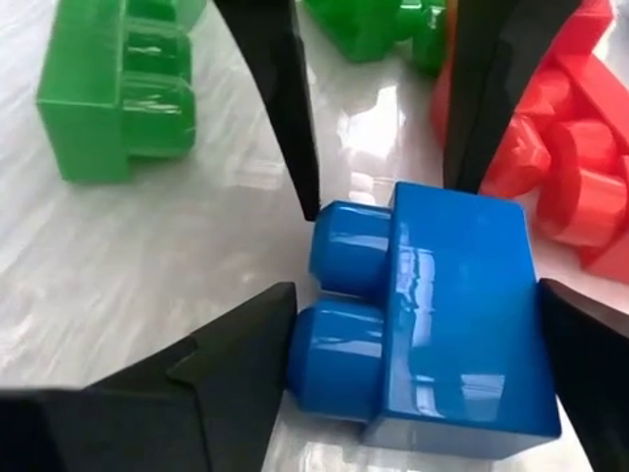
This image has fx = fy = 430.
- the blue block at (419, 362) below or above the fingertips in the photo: below
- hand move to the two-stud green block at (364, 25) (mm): left: 14, up: 78, forward: 113
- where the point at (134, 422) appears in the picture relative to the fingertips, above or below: below
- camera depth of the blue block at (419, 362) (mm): 89
